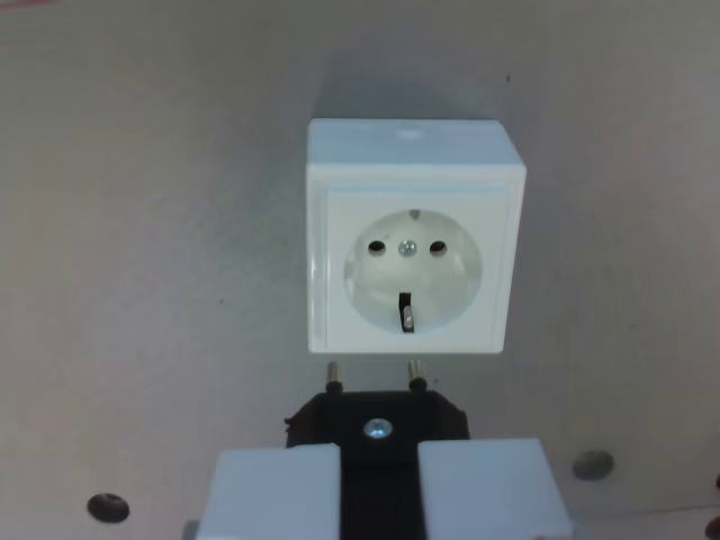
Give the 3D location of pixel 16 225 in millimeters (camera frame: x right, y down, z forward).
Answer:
(-121, -18, 240)

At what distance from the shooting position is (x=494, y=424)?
0.928 feet

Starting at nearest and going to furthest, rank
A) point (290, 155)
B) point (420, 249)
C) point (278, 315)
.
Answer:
1. point (420, 249)
2. point (290, 155)
3. point (278, 315)

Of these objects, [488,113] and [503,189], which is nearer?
[503,189]

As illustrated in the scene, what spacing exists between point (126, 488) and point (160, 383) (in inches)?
2.31

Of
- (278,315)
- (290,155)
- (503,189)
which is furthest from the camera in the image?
(278,315)

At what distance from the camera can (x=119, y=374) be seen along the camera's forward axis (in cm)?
26.8

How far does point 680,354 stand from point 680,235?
0.172 ft

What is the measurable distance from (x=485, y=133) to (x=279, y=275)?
91mm

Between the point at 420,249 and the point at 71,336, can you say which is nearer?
the point at 420,249

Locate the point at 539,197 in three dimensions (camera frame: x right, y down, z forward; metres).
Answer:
(0.061, -0.027, 0.239)

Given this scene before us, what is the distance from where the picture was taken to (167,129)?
22.6 cm

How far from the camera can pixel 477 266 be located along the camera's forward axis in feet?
0.638

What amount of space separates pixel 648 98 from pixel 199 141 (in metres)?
0.148

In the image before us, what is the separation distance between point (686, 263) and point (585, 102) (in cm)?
7.5

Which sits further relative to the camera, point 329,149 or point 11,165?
point 11,165

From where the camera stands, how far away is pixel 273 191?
23.6 cm

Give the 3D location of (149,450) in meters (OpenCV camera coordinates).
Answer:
(-0.089, 0.073, 0.285)

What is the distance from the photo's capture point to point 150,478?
29.2 cm

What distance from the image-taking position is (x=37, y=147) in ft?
0.747

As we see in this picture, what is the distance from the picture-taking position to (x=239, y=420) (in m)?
0.279

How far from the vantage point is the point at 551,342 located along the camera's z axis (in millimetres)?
266

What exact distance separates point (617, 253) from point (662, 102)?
0.055 m
